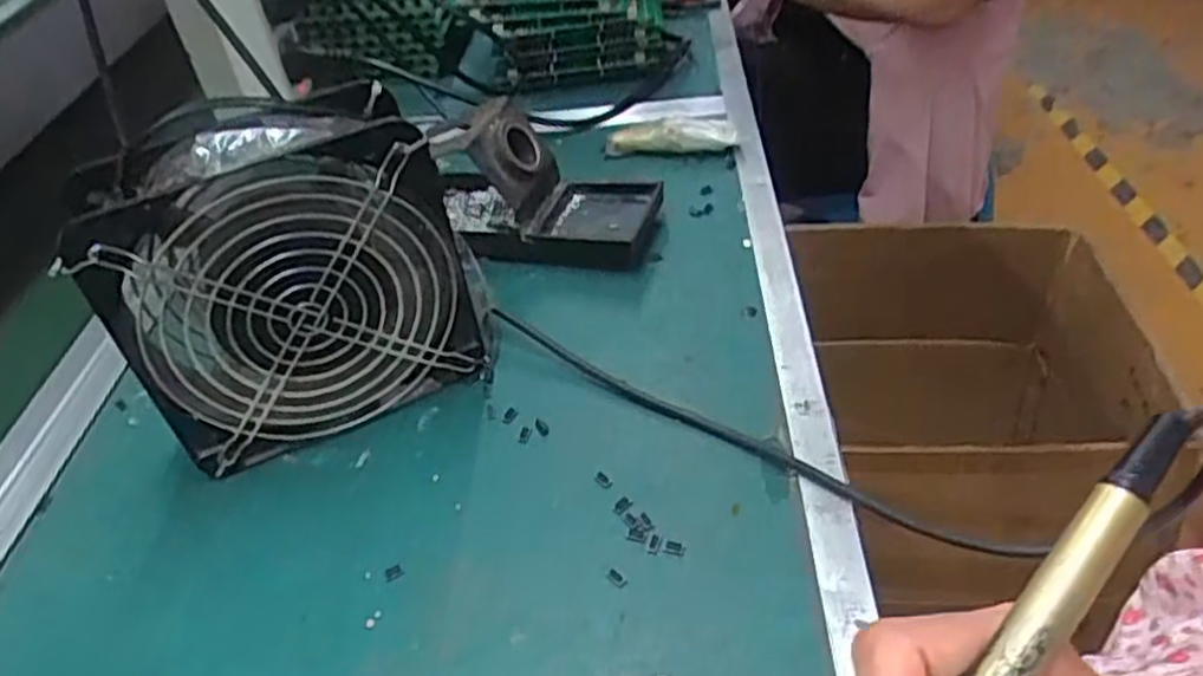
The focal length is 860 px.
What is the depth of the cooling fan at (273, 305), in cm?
40.7
